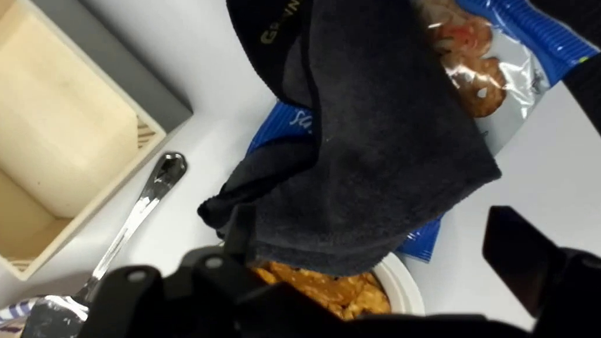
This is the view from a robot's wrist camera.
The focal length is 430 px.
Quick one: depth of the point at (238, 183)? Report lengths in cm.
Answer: 23.9 cm.
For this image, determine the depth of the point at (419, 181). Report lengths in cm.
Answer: 22.4 cm.
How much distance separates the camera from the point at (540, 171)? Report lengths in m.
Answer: 0.296 m.
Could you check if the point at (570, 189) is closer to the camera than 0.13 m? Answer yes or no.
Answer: No.
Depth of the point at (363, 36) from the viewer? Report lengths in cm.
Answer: 23.3 cm.
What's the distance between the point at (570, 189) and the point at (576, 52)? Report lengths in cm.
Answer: 10.6 cm.
